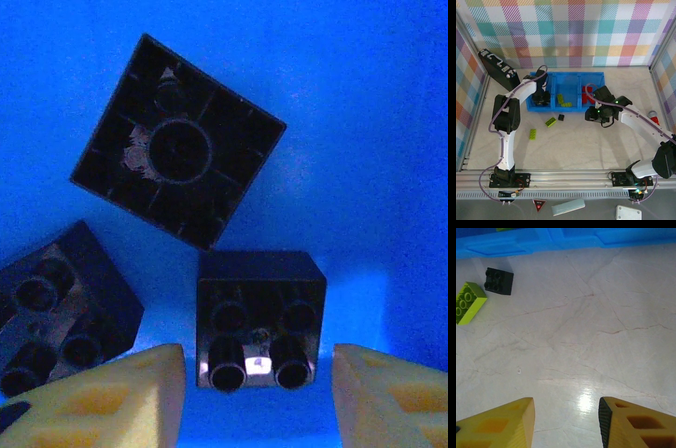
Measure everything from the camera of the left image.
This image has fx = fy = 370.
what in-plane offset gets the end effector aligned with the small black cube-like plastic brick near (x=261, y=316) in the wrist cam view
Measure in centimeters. Needs 0.1 cm to the right and 1.2 cm up to point at the small black cube-like plastic brick near (x=261, y=316).
